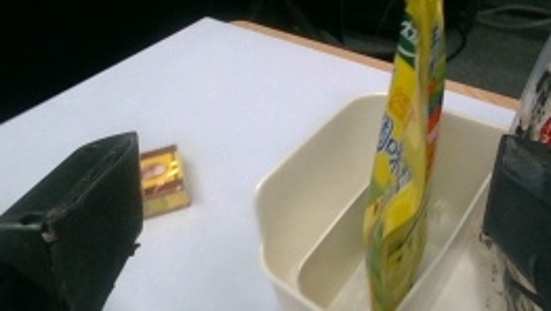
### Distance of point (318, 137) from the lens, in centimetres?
28.7 centimetres

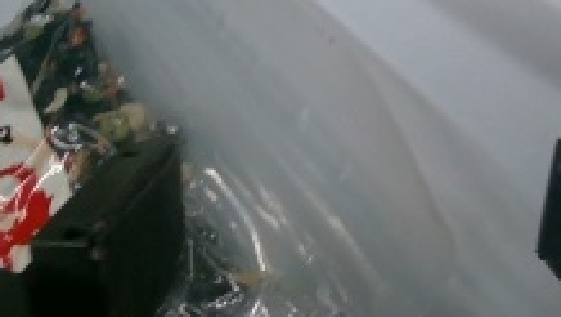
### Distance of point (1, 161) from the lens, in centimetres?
15.8 centimetres

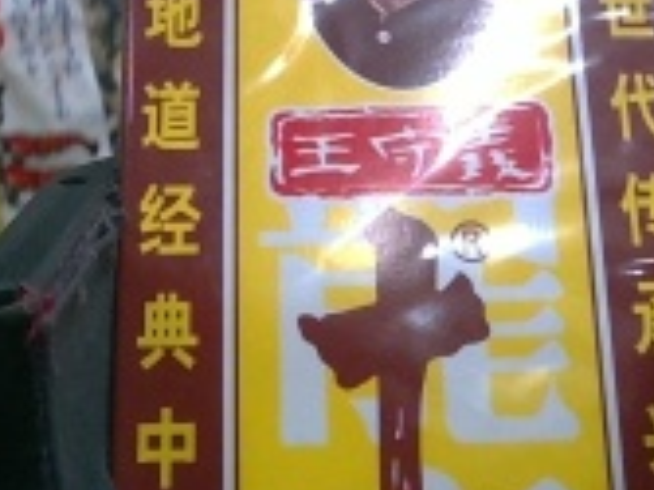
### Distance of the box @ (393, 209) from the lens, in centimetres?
7.9 centimetres

